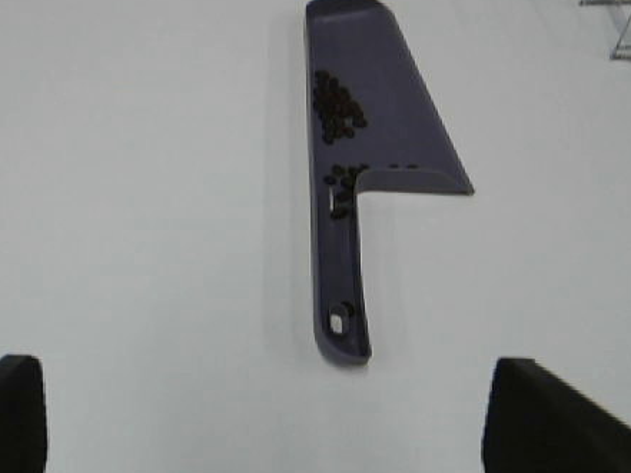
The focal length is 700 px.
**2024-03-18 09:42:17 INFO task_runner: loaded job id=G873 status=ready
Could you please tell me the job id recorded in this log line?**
The job id in the log line is G873.

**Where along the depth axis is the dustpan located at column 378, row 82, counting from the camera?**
Around 46.8 centimetres.

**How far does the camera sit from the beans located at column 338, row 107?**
44.8 centimetres, roughly.

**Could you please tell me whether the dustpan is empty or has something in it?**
It has something in it

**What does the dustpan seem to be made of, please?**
Plastic

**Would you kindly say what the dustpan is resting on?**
A plain white surface

